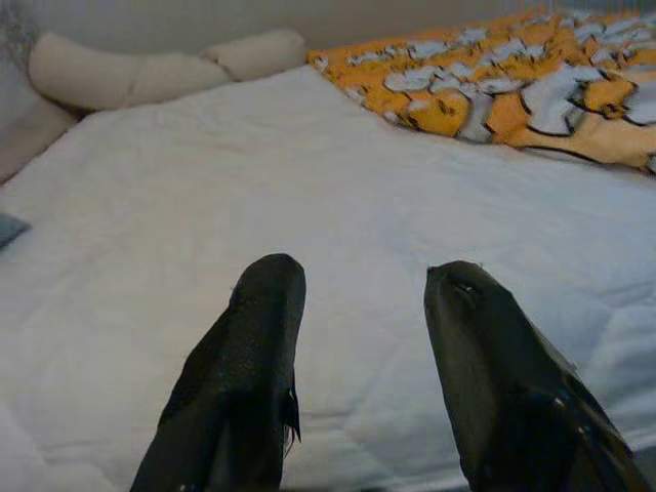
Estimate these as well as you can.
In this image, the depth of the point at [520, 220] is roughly 46.2 cm.
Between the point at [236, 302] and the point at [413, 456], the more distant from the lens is the point at [413, 456].
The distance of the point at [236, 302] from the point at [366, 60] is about 119.3 cm.
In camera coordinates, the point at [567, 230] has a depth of 43.7 cm.
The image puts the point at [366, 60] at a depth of 114.3 cm.
